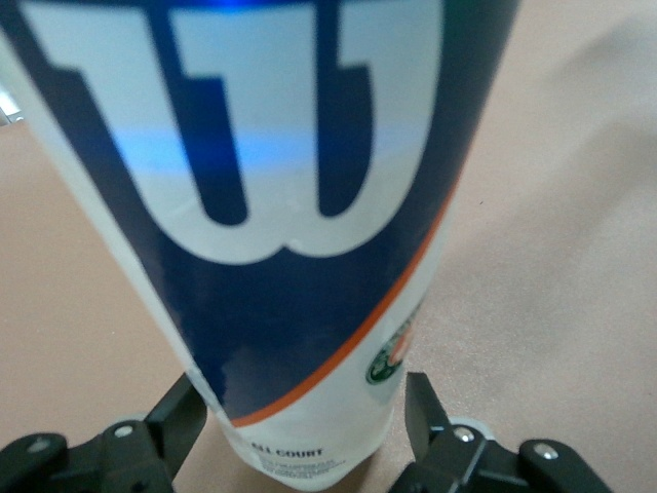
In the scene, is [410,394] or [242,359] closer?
[242,359]

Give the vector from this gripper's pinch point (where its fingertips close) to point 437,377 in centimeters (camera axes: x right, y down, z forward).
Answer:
(6.6, 0.4, 4.3)

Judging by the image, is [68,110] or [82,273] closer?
[68,110]

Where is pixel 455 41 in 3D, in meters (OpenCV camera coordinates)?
(0.019, -0.033, 0.062)

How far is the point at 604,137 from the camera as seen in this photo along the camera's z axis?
0.345 meters

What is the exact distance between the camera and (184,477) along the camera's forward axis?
0.179 m

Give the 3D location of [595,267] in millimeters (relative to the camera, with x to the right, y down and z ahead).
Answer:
(168, 11, 252)

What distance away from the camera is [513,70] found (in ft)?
1.408

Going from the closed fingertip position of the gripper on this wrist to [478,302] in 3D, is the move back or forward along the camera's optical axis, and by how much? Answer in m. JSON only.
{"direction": "forward", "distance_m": 0.072}

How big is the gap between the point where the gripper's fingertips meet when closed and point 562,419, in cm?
12.7

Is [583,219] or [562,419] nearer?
[562,419]

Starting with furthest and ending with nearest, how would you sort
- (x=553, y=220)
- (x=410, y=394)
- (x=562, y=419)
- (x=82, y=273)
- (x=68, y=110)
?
(x=553, y=220) > (x=82, y=273) > (x=562, y=419) > (x=410, y=394) > (x=68, y=110)

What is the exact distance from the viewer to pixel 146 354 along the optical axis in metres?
0.219

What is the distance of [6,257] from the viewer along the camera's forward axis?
268mm

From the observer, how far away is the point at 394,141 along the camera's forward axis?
6.7 cm

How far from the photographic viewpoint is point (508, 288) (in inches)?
9.56

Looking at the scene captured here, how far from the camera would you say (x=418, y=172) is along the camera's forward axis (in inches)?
2.86

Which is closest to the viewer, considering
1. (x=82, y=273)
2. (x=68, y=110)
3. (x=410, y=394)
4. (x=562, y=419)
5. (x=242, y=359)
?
(x=68, y=110)

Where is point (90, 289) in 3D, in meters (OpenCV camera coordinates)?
(-0.152, 0.024, 0.249)

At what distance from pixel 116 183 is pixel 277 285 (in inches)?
1.30

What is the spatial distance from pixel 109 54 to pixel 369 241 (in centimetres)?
5.1

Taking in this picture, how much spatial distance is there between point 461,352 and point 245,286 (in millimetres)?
172

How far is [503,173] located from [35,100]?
1.031 feet

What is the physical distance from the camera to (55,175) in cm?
32.5

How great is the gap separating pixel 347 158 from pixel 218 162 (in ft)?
0.069

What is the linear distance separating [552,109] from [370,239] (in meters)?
0.386

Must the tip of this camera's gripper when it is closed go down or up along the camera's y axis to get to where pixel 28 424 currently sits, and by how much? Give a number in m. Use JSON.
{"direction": "down", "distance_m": 0.024}
